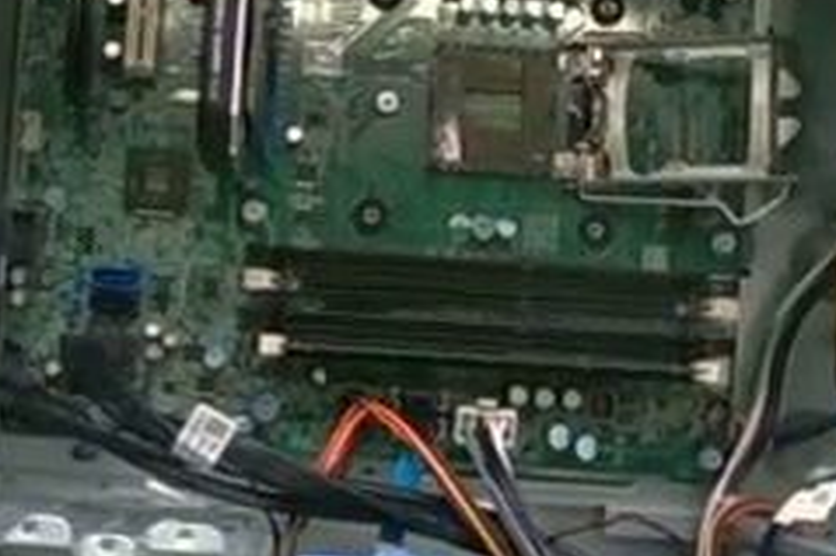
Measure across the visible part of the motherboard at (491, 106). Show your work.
Physical size ≈ 24.6 cm
Edge pixels: (21, 64), (777, 133)
Apparent size = √((777 - 21)² + (133 - 64)²) = 759 px
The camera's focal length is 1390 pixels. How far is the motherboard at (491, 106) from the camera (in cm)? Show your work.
Distance = focal length × physical size / apparent size = 1390 × 24.6 / 759 = 45.1 cm
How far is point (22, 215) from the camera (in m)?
0.449
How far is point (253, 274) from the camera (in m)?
0.441
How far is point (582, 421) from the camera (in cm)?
45.8
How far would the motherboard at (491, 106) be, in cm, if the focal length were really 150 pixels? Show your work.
Distance = focal length × physical size / apparent size = 150 × 24.6 / 759 = 4.9 cm
